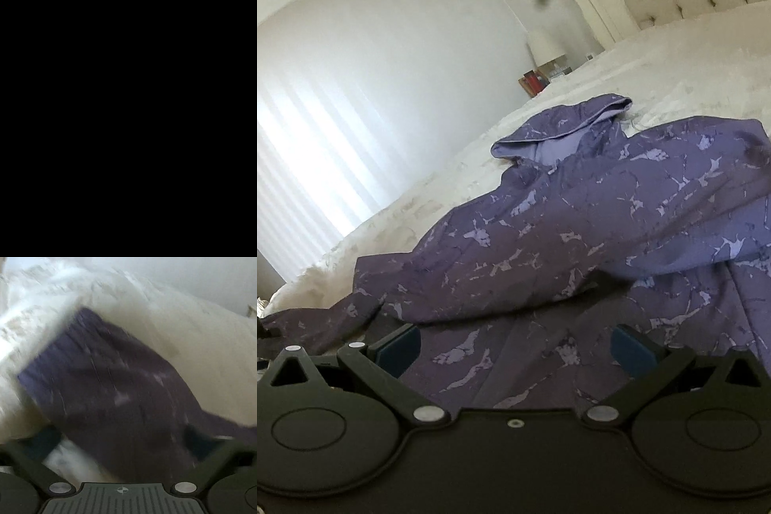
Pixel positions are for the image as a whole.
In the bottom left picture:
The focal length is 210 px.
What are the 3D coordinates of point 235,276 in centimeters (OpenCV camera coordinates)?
(71.8, -72.3, 115.2)

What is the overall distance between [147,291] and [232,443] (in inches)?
15.31

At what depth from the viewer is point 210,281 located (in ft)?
3.798

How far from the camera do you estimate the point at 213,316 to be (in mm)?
470

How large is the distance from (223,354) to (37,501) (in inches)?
15.17

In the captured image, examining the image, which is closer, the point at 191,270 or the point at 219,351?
the point at 219,351

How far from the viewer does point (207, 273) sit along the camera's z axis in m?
1.121

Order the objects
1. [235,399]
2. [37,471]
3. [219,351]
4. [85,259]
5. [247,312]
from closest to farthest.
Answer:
[37,471] < [235,399] < [219,351] < [85,259] < [247,312]

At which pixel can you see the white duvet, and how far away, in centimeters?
(224,357), 35.8 centimeters

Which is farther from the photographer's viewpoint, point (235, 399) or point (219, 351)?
point (219, 351)

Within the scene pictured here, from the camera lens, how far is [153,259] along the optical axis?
3.380ft

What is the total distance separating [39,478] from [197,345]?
0.333 metres

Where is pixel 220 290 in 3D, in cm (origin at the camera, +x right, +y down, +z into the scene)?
(61.2, -62.9, 120.9)

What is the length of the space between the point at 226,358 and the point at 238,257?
118.0 cm

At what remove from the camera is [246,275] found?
3.761 ft

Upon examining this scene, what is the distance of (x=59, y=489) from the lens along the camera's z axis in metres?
0.061

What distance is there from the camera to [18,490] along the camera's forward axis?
2.23 inches

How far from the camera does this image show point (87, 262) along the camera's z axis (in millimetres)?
998
